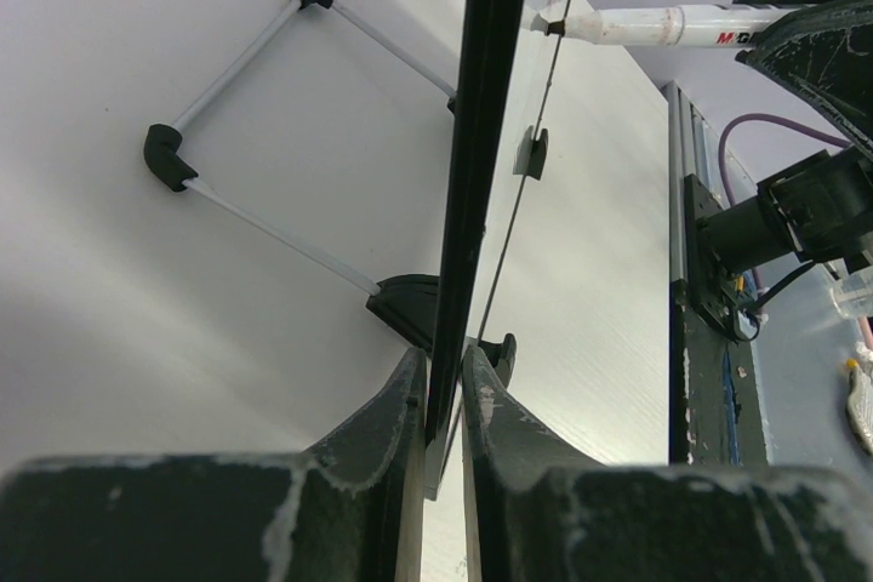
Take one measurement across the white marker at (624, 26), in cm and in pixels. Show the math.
True size ≈ 5.4 cm
Opposite edges: (547, 26), (766, 26)
Size in the image = 766 - 547 = 219 px
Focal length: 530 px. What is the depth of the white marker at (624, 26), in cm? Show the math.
Depth = focal length × true size / size in the image = 530 × 5.4 / 219 = 13.1 cm
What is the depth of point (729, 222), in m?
0.489
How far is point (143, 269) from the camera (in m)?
0.172
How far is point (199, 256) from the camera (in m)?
0.186
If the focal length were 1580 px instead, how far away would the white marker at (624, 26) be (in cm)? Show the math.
Depth = focal length × true size / size in the image = 1580 × 5.4 / 219 = 39.0 cm
